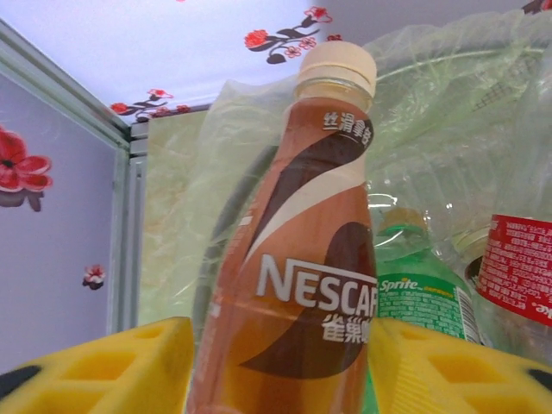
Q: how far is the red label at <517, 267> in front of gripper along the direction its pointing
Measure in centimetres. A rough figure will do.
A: 2 centimetres.
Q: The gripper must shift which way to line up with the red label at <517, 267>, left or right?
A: Right.
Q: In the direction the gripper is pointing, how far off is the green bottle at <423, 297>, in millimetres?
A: 42 millimetres.
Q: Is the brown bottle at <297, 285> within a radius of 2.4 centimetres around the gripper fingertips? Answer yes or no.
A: Yes.
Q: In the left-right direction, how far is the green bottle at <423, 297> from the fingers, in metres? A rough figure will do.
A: Right 0.06 metres.
